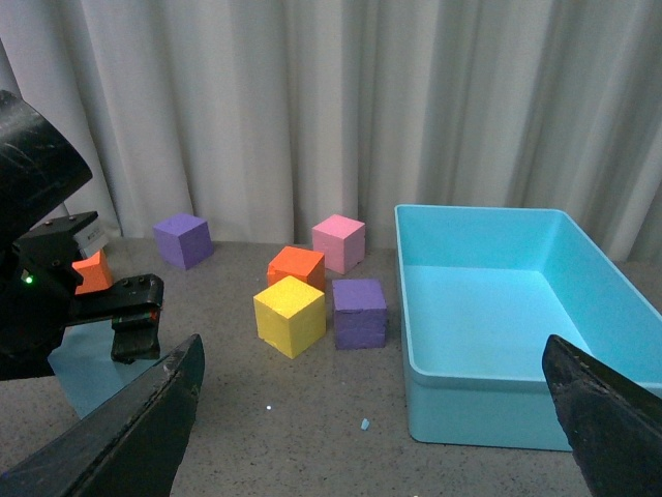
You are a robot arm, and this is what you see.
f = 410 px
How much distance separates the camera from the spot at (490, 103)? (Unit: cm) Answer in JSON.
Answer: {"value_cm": 61.2}
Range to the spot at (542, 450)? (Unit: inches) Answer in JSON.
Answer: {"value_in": 14.6}
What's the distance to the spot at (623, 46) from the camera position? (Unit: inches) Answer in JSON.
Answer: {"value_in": 21.4}
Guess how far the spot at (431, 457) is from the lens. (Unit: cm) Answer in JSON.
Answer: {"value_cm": 36.9}
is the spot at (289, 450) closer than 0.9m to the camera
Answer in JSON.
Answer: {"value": true}
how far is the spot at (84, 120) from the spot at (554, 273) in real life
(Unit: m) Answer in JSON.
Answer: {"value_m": 0.740}
